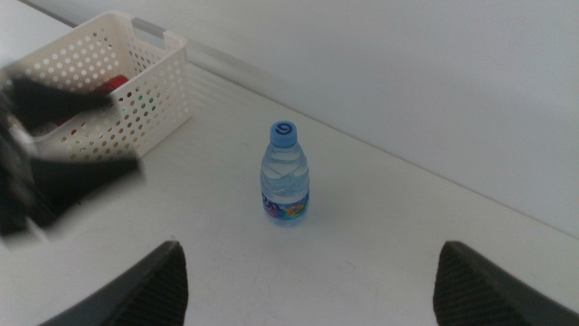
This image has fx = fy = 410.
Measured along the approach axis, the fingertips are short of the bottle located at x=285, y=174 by 0.361 metres.
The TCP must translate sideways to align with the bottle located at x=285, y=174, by 0.013 metres left.
